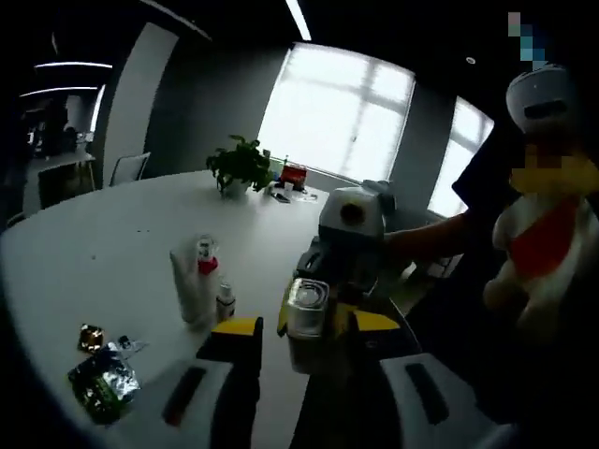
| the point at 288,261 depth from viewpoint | 0.63m |
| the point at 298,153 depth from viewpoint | 2.49m |
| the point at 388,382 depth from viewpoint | 0.04m |
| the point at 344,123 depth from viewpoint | 2.25m |
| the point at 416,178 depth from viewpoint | 2.22m |
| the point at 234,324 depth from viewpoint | 0.09m |
